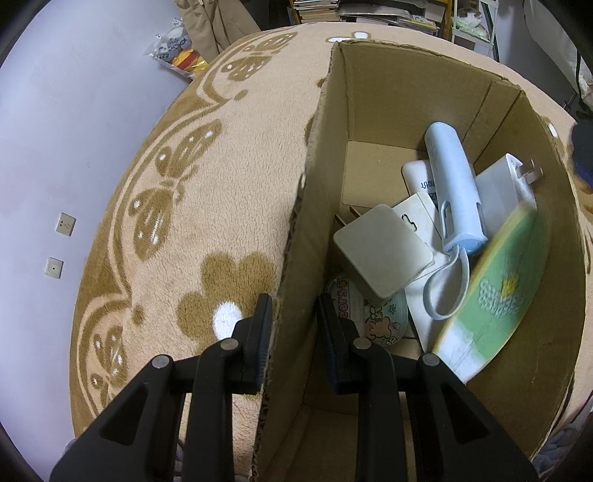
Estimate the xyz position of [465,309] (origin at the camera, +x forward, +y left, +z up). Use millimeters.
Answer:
(107, -106, -41)

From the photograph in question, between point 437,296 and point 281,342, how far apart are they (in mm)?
112

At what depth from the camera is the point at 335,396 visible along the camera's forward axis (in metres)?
0.141

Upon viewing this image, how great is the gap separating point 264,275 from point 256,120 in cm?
17.6

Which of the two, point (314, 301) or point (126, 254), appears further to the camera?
point (126, 254)

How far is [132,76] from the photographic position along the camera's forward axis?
2.072 feet

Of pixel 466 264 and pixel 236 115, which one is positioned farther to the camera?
pixel 236 115

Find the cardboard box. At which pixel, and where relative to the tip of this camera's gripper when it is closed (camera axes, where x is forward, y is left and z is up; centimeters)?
[370, 96], offset (1.0, -5.9, 14.4)

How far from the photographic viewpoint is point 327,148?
0.328 feet

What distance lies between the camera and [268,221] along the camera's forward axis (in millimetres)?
193

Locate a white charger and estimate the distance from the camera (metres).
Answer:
[381,252], 0.125 metres

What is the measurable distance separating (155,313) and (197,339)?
61 millimetres

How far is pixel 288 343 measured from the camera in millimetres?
80

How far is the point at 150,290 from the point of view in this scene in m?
0.208

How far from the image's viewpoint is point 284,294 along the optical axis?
2.75 inches

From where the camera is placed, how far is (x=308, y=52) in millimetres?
263

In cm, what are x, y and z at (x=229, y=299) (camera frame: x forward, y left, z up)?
(18.4, 5.3, -4.8)

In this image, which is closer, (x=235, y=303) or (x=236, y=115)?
(x=235, y=303)

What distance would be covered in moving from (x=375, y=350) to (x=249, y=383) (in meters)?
0.045
